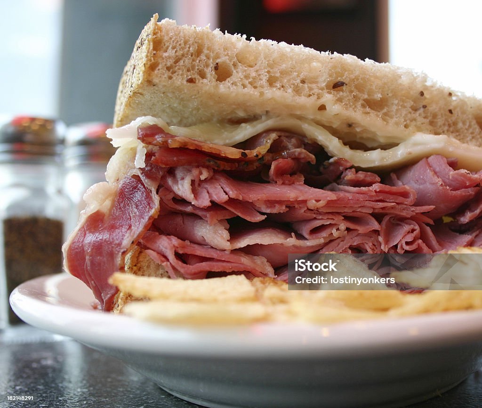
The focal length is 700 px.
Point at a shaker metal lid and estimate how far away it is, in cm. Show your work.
Position in the image: (87, 143)
Edge pixels: (63, 151), (108, 138)
Size in pixels = √((108 − 63)² + (151 − 138)²) = 47 px
Physical size ≈ 2.8 cm
Distance = focal length × physical size / size in pixels = 700 × 2.8 / 47 = 41.7 cm
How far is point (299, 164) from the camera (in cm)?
29.5
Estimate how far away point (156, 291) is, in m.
0.236
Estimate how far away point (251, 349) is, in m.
0.218
